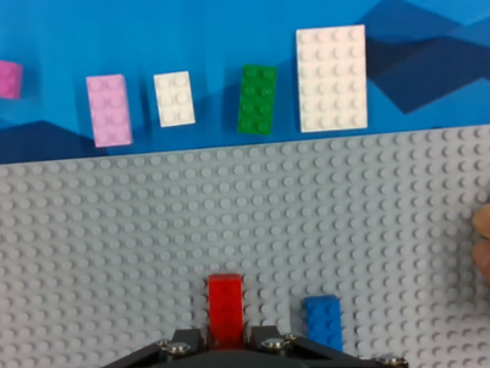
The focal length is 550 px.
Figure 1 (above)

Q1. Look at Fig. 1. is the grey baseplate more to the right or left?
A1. Left

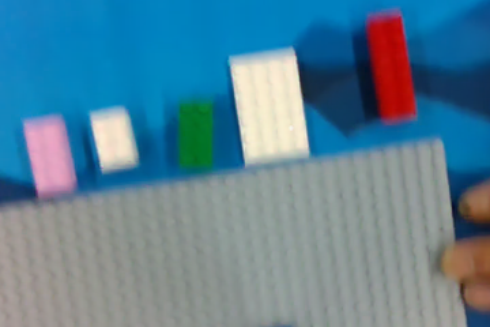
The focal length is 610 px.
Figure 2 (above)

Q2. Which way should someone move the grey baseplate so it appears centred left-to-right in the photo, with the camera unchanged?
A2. Right

